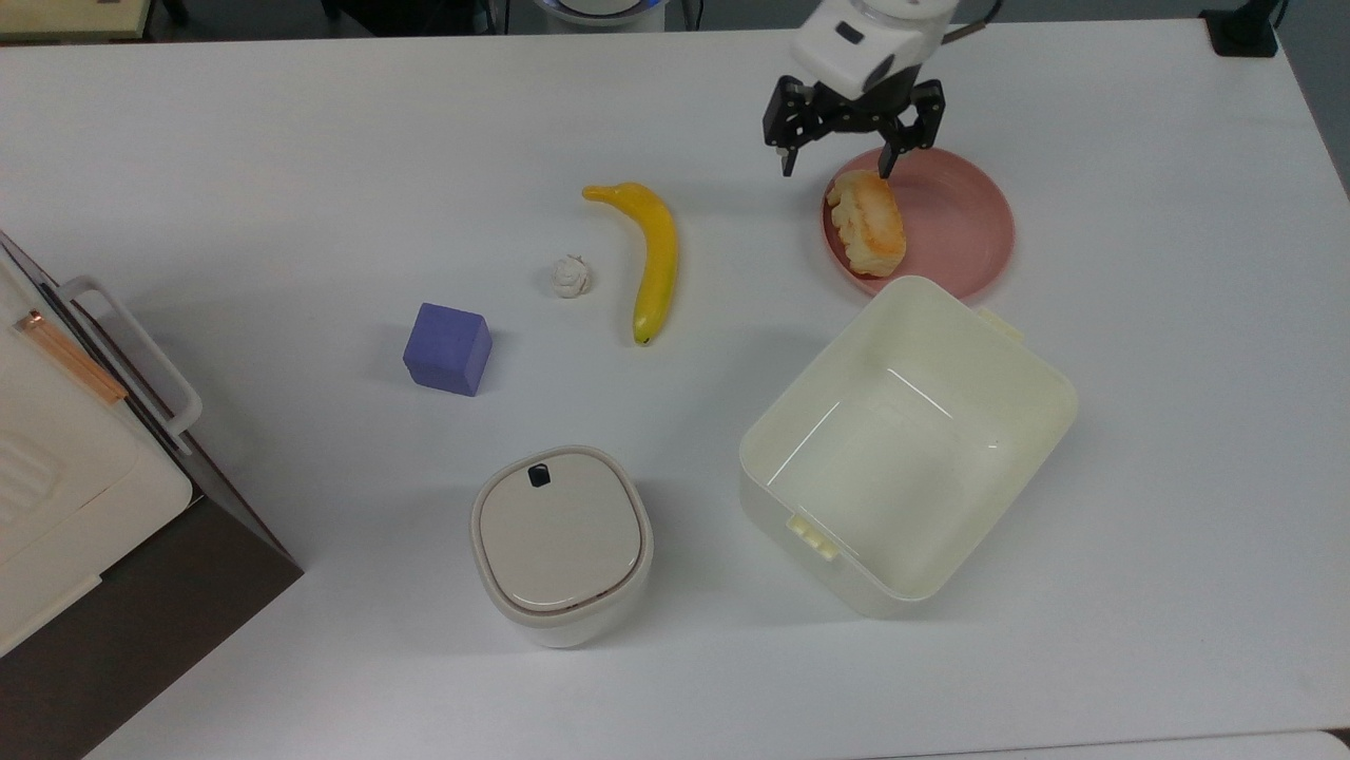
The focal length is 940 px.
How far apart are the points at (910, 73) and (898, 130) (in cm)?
9.0
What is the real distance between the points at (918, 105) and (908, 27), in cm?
13.5
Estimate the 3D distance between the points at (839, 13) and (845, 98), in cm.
8.8
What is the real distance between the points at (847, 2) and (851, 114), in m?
0.12
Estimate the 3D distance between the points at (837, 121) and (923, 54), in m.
0.11
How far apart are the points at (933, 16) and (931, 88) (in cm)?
13.1
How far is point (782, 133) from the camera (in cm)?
82.6
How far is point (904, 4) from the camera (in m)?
0.67
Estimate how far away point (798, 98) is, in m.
0.80
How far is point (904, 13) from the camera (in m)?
0.68
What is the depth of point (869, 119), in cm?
81.5
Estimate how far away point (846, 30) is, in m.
0.69
